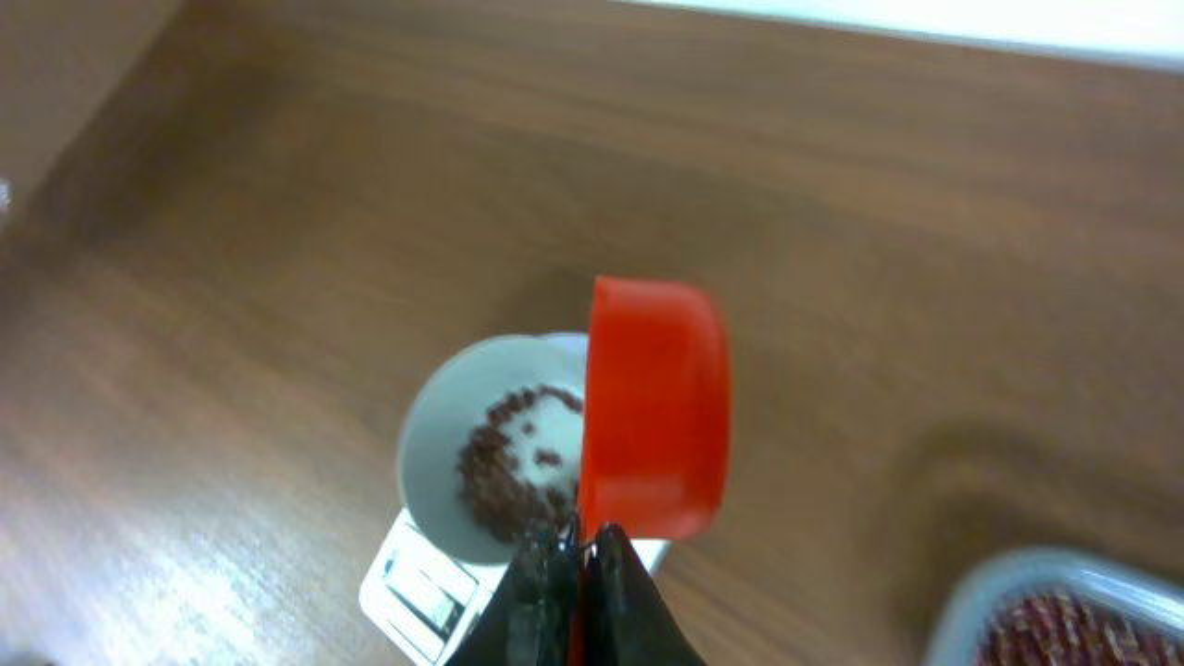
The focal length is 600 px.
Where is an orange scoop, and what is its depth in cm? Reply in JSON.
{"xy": [659, 385], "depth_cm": 10.8}
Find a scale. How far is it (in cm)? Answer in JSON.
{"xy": [426, 592], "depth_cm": 36.1}
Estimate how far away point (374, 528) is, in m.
0.411
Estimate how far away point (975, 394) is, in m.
0.319
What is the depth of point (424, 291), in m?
0.475
